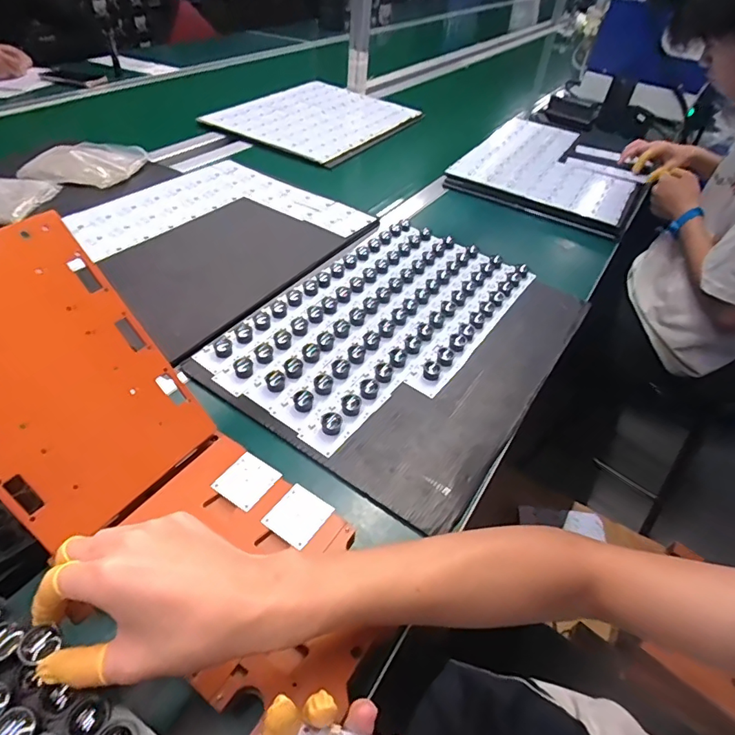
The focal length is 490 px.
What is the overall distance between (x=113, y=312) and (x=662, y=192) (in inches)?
40.64

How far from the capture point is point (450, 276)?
0.754m

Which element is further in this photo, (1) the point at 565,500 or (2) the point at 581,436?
(2) the point at 581,436

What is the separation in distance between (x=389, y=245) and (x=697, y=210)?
610mm

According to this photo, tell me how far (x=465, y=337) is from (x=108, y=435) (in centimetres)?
43.1

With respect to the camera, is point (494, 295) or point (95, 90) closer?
point (494, 295)

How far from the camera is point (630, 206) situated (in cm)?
101.0

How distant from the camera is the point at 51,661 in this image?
0.276 metres

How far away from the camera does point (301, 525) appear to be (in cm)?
41.7

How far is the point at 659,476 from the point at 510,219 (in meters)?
1.042

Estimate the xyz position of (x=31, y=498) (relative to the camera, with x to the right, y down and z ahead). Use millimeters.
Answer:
(-251, 98, 364)

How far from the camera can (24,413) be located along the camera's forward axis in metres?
0.370

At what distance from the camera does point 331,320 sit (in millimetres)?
656

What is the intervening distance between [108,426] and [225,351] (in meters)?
0.200

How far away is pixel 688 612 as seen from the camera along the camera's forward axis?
30.6 centimetres

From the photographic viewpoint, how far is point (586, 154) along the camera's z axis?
1.117m

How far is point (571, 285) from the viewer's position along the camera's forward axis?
3.224 ft

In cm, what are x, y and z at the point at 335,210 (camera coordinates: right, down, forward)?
(-5.7, -27.9, 86.5)

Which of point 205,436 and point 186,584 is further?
point 205,436

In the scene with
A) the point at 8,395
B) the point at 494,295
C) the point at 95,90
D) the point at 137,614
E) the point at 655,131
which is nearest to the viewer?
the point at 137,614

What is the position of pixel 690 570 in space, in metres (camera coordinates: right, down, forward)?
(0.214, 0.134, 0.322)

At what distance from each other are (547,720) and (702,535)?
4.454 feet

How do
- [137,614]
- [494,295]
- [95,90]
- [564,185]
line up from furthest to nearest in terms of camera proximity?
[95,90] > [564,185] > [494,295] > [137,614]
